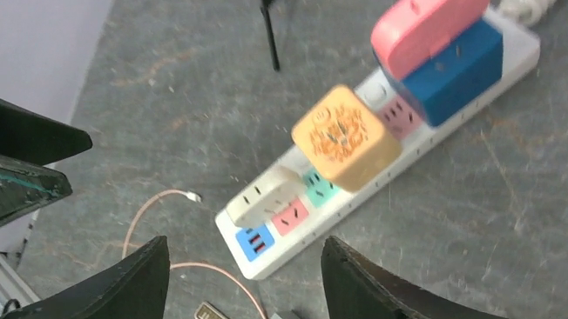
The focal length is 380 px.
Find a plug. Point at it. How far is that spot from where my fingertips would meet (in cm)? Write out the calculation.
Where the fingertips would meet: at (244, 243), depth ≈ 15.0 cm
Plug: at (347, 143), depth ≈ 26.7 cm
Ahead = object depth - fingertip depth = 26.7 - 15.0 = 11.7 cm
Right of the fingertips ≈ 7.1 cm
Down from the fingertips ≈ -5.7 cm
Straight-line distance = √(ahead² + right² + down²) = √(11.7² + 7.1² + (-5.7)²) = 14.8 cm
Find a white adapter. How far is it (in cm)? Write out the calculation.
Pixel: (274, 189)
Edges: (234, 223), (295, 172)
Apparent size = √((295 - 234)² + (223 - 172)²) = 80 px
Real size ≈ 6.6 cm
Distance from the camera = focal length · real size / apparent size = 380 · 6.6 / 80 = 31.4 cm
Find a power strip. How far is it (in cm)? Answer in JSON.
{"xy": [277, 239], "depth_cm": 35.0}
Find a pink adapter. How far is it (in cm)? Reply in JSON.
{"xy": [429, 17], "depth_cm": 19.9}
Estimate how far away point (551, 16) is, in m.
0.29
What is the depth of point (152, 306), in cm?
12.3
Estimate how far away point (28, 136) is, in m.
0.27
